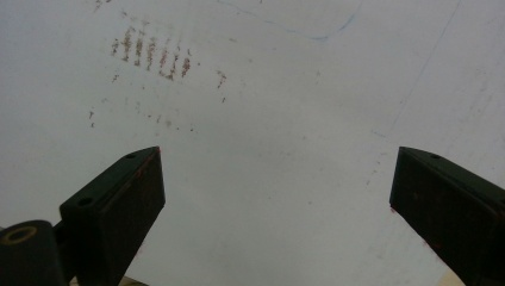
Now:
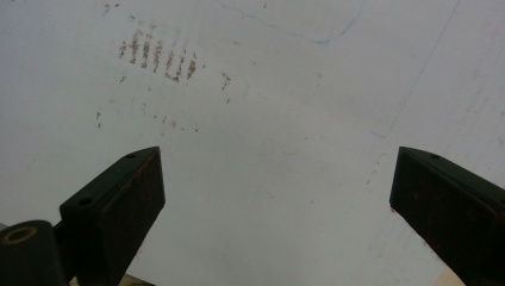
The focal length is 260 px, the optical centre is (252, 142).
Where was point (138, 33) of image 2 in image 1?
[131, 30]
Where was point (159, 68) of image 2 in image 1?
[152, 66]
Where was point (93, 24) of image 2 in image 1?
[84, 20]
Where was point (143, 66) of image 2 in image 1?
[136, 63]
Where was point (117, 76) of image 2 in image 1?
[109, 75]
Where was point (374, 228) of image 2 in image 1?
[374, 229]
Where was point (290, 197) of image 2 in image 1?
[287, 197]
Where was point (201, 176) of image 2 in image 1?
[197, 177]
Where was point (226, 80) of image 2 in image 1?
[222, 78]
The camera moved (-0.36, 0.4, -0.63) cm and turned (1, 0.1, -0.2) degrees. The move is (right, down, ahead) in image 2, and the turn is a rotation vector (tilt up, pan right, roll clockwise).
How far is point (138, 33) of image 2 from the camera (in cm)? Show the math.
Same point in image 1: (131, 30)
Lens distortion: small
With the camera's turn undone = (131, 30) rotated by (-1, -0.1, 0.2) degrees = (132, 35)
Disparity in x = 132 - 138 = -6 px, too small to triangulate
Depth ≈ 24.1 cm
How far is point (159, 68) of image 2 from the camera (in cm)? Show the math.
Same point in image 1: (152, 66)
Lens distortion: small
With the camera's turn undone = (152, 66) rotated by (-1, -0.1, 0.2) degrees = (152, 71)
Disparity in x = 152 - 159 = -7 px, too small to triangulate
Depth ≈ 24.6 cm
